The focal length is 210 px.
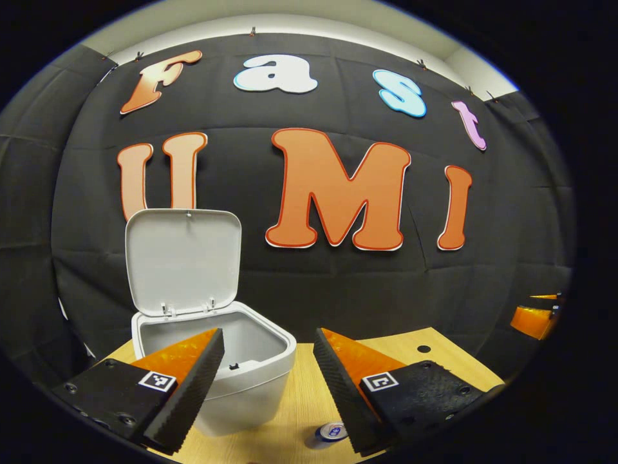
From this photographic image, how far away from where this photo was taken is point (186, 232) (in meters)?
0.301

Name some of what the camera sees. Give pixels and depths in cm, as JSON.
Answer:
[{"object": "wooden tabletop", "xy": [300, 386], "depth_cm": 40.4}]

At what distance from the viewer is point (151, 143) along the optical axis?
41.2 cm

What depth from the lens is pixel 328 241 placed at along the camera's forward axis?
511mm

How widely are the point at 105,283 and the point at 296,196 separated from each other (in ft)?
2.394

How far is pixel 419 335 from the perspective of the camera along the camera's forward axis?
2.102 ft

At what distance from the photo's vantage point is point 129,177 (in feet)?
1.364

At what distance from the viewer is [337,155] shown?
1.564ft

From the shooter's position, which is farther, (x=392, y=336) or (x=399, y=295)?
(x=392, y=336)

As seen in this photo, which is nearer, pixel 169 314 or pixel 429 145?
pixel 169 314

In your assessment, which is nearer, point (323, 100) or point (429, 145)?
point (323, 100)

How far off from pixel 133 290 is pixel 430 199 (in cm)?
76.3

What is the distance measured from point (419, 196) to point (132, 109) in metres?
0.985

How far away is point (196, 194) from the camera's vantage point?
0.451 m

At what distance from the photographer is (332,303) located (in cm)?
55.9

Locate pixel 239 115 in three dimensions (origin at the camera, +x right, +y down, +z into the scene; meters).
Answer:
(-0.166, -0.356, 0.442)

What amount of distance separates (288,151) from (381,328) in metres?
0.684

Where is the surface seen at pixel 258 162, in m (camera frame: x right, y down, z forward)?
(-0.116, -0.192, 0.462)
